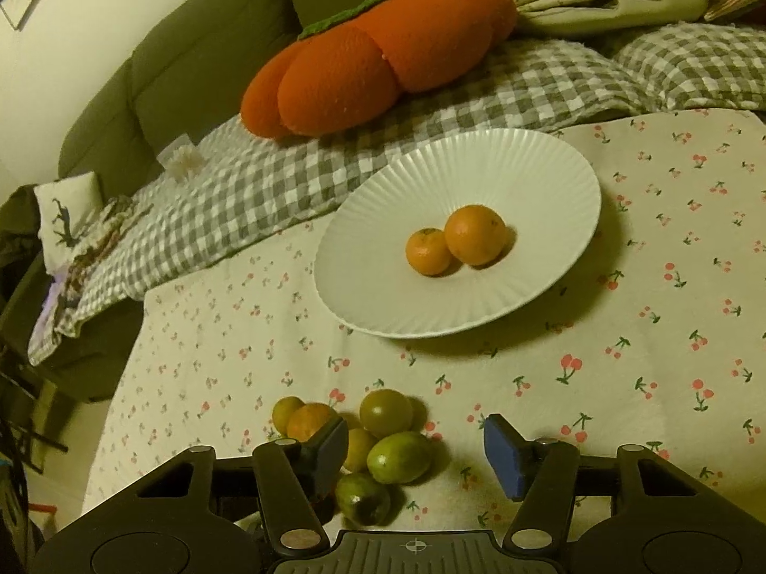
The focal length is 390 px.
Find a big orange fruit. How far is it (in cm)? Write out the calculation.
Position in the image: (476, 232)
Edges: (449, 217), (501, 252)
Apparent span = √((501 − 449)² + (252 − 217)²) = 63 px
True span ≈ 4.1 cm
Depth = focal length × true span / apparent span = 390 × 4.1 / 63 = 25.4 cm
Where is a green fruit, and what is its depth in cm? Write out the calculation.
Position in the image: (400, 458)
Edges: (367, 457), (432, 457)
Apparent span = 432 − 367 = 65 px
True span ≈ 3.4 cm
Depth = focal length × true span / apparent span = 390 × 3.4 / 65 = 20.4 cm
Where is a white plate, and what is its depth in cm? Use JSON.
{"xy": [532, 177], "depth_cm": 27.5}
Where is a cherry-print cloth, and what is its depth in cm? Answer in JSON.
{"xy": [690, 334], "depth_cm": 18.4}
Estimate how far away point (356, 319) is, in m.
0.243
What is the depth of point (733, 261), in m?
0.191
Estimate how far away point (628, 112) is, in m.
0.276
